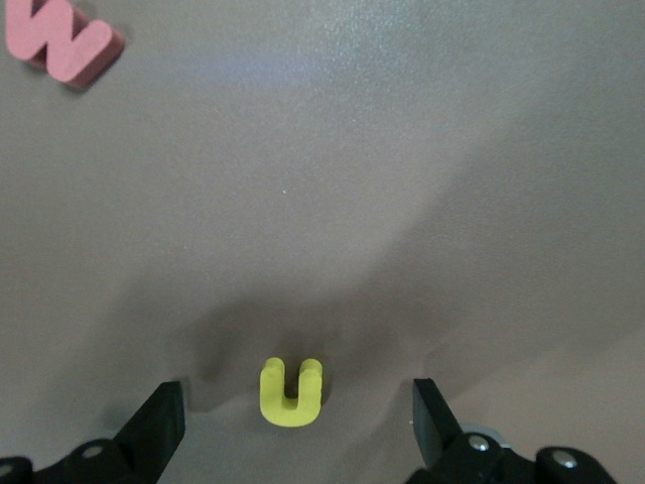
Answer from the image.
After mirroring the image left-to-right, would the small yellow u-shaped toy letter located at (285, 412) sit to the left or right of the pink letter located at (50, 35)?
Left

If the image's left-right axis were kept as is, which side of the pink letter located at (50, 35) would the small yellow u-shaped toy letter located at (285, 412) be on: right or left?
Right

